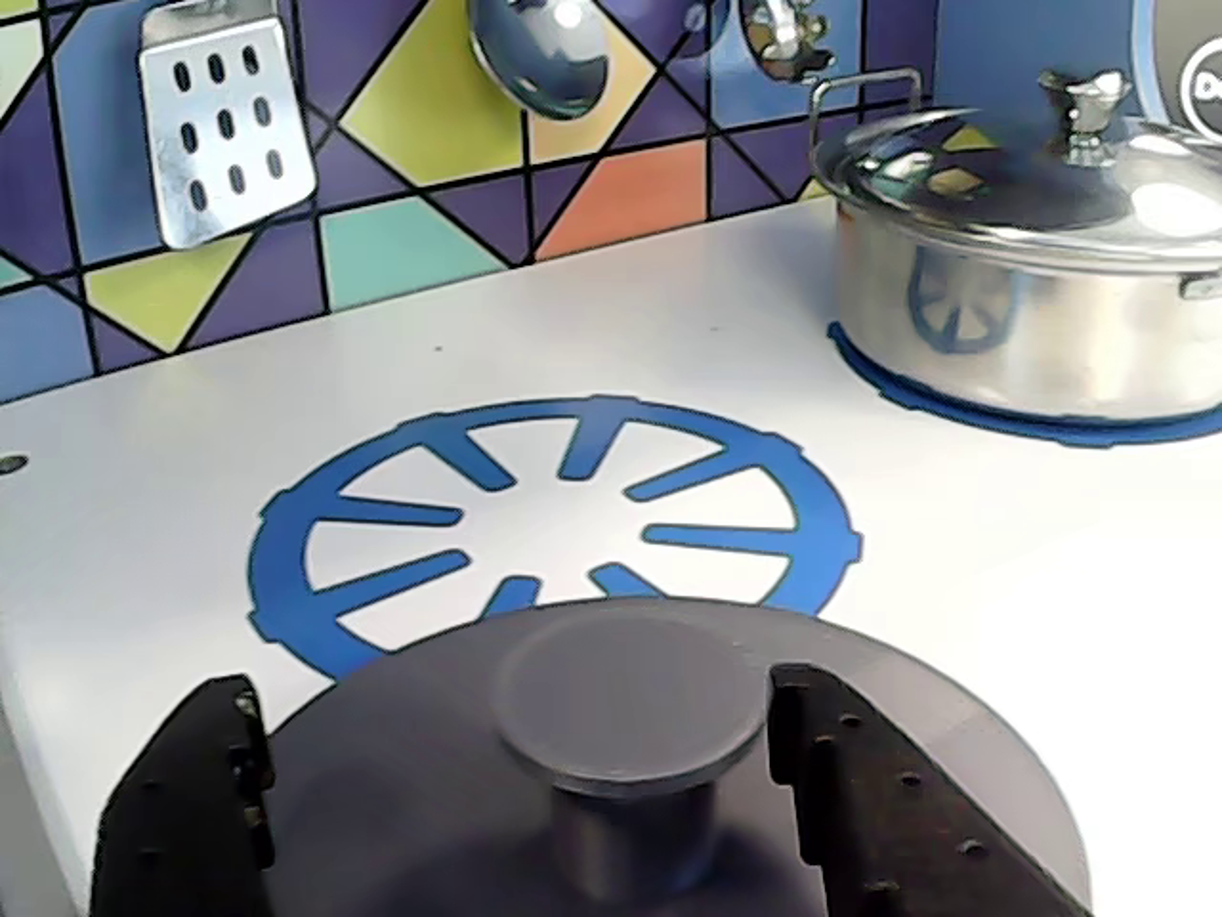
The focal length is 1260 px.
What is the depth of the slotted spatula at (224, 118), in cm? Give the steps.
Physical size ≈ 3.1 cm
Endpoints: (147, 131), (297, 106)
Apparent size = √((297 − 147)² + (131 − 106)²) = 152 px
Depth = focal length × physical size ÷ apparent size = 1260 × 3.1 ÷ 152 = 25.7 cm
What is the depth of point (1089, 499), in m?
0.21
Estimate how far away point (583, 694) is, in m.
0.12
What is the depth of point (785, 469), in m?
0.22
